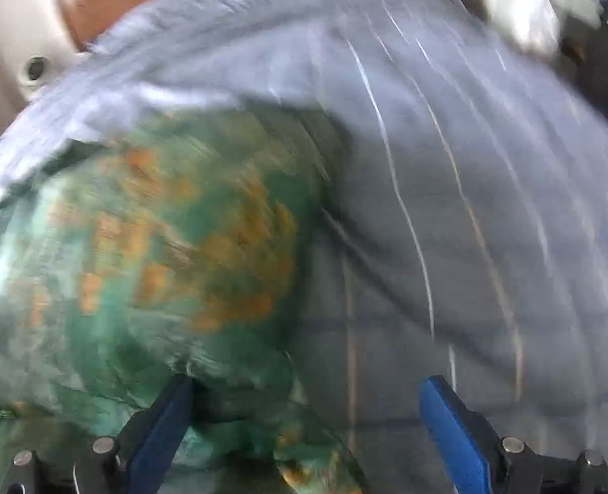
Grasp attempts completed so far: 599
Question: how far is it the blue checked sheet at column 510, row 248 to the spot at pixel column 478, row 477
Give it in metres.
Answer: around 0.141 metres

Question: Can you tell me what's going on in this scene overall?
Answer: A crumpled green fabric item with orange-brown patches lies at the left on a bluish-grey cloth with thin pale and tan lines. Two dark gripper fingers with blue pads reach in from the bottom edge. A few unclear objects sit in the background along the top.

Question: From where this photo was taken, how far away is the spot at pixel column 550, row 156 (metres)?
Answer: around 0.198 metres

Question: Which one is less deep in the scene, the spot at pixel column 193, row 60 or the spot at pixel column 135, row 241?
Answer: the spot at pixel column 135, row 241

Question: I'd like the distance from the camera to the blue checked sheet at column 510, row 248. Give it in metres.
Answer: around 0.156 metres

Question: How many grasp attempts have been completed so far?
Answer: So far, 599 grasp attempts have been completed.

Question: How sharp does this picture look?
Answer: Rather blurry and soft.

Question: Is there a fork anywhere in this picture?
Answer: No, there isn't.

